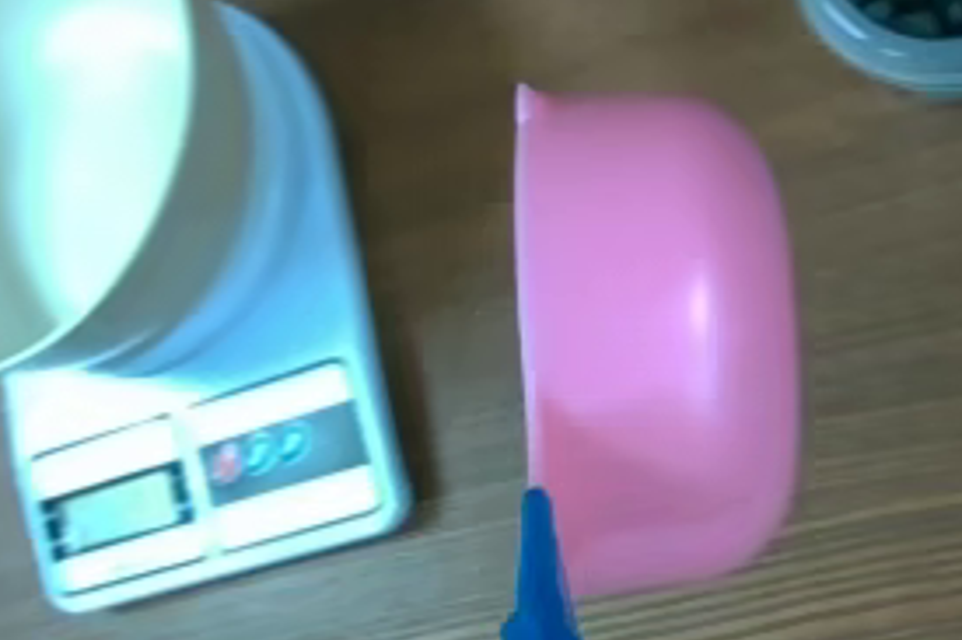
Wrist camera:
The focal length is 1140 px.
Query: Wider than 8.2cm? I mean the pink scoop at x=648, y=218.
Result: no
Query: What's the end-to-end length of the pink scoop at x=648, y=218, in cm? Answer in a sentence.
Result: Based on the photo, the length of the pink scoop at x=648, y=218 is estimated at 6.1cm.
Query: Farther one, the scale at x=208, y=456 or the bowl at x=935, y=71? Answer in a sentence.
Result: Seen from the camera, of the scale at x=208, y=456 and the bowl at x=935, y=71 the further one is the scale.
